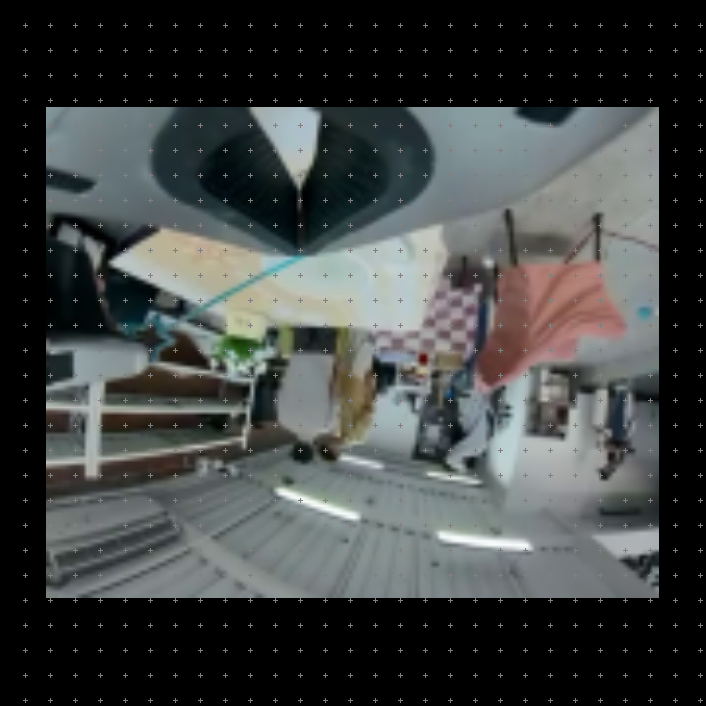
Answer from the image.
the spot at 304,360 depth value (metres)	1.76
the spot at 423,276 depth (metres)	0.34
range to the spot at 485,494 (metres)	4.22
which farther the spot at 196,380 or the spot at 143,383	spot at 196,380
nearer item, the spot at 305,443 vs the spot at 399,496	spot at 305,443
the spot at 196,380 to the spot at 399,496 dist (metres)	4.14
